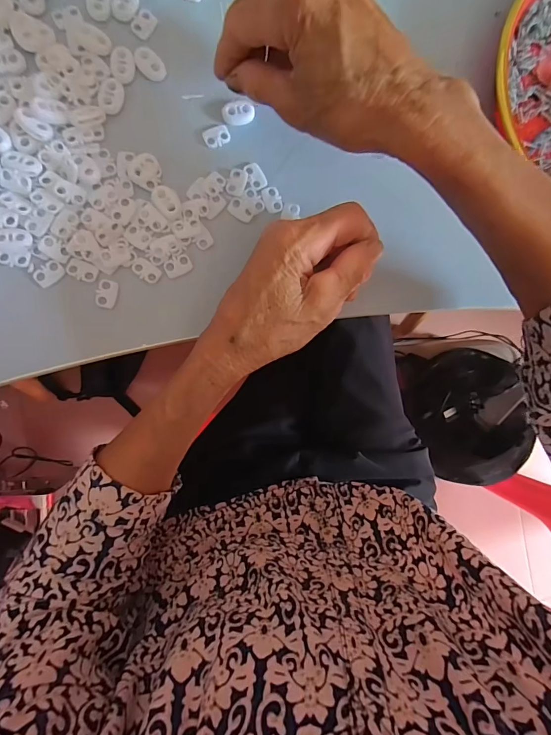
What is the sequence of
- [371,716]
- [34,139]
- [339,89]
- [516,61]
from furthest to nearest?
[516,61]
[34,139]
[339,89]
[371,716]

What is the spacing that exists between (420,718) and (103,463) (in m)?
0.21

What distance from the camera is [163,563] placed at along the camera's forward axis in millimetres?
339

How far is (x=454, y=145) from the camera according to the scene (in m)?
0.19

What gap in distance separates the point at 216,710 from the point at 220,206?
0.29 meters

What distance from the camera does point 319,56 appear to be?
18.8cm

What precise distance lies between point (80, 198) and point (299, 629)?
29.1cm

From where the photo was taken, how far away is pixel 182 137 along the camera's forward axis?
0.27 metres

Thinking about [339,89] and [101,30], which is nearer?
[339,89]

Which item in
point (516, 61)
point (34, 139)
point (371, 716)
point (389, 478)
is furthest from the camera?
point (389, 478)

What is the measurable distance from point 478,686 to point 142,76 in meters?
0.40

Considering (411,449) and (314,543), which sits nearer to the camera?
(314,543)

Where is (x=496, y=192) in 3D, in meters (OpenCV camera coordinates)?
(0.107, -0.085, 0.191)

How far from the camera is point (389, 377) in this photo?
467mm

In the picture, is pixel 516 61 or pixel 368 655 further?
pixel 516 61

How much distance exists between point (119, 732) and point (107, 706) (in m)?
0.02

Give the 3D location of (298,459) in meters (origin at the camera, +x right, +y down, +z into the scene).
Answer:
(0.023, 0.095, 0.406)

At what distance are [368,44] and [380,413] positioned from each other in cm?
34.1

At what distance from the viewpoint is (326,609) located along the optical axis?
0.799ft

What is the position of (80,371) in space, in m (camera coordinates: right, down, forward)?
(-0.449, 0.009, 0.905)

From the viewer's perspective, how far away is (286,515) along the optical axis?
359 mm

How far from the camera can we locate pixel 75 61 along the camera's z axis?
0.825ft

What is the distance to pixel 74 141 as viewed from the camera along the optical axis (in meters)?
0.25
